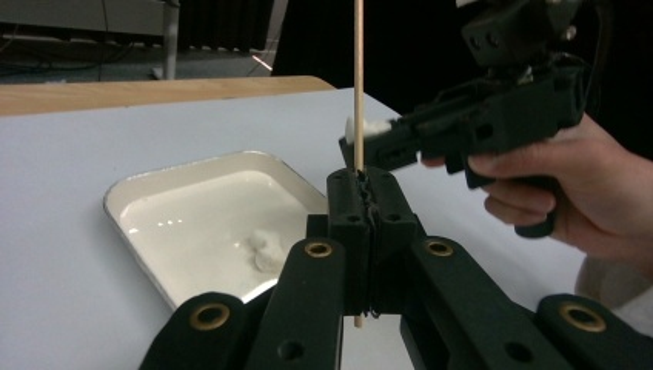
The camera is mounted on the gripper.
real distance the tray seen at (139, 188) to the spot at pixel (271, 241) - 11 centimetres
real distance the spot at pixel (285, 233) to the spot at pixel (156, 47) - 211 centimetres
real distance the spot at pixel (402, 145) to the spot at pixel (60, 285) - 21 centimetres
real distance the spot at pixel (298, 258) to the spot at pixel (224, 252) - 18 centimetres
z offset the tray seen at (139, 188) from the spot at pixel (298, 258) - 17 centimetres
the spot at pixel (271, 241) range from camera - 24 centimetres
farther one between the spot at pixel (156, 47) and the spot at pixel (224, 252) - the spot at pixel (156, 47)
